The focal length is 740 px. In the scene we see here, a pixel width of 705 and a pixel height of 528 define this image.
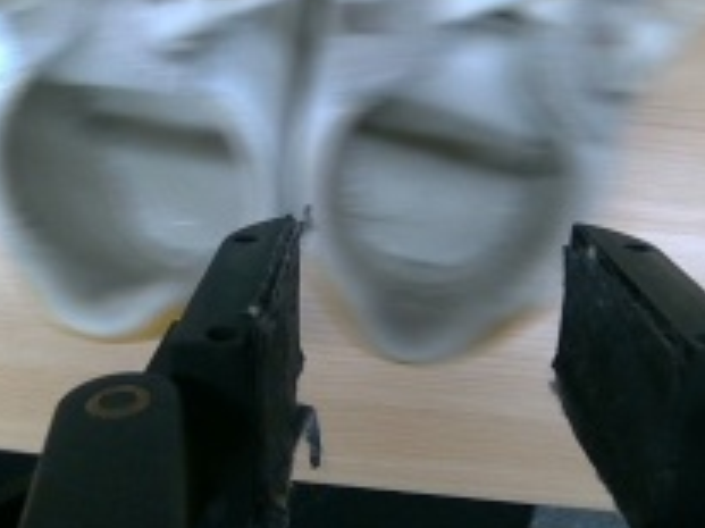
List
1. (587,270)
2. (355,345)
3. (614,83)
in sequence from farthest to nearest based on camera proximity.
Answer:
(355,345) → (614,83) → (587,270)

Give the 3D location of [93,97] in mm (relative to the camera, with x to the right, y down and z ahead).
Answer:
(-61, -39, 175)

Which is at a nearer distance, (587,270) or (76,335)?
(587,270)

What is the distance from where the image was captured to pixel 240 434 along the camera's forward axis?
0.078 m

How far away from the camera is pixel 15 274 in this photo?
213 millimetres

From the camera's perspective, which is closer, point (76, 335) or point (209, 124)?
point (209, 124)

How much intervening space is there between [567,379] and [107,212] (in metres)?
0.126

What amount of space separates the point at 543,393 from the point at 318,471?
0.075 metres

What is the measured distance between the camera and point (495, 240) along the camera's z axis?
187 millimetres

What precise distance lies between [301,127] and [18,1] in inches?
2.67

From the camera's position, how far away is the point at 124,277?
0.190 m

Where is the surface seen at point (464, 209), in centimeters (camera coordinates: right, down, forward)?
(2.8, -1.4, 18.6)

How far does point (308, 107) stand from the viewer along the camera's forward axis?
6.75 inches

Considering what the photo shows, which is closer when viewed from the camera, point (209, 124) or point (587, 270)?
point (587, 270)

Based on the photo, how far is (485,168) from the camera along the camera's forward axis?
181 mm

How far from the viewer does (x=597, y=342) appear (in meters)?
0.094

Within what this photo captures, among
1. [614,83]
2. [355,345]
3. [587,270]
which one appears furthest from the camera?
[355,345]

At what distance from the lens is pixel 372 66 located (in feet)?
0.547

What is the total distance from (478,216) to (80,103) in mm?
100

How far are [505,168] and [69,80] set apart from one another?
0.105 metres

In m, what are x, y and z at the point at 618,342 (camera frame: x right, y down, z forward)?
(0.032, 0.009, 0.087)

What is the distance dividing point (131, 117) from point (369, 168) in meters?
0.058

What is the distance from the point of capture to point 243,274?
91 mm
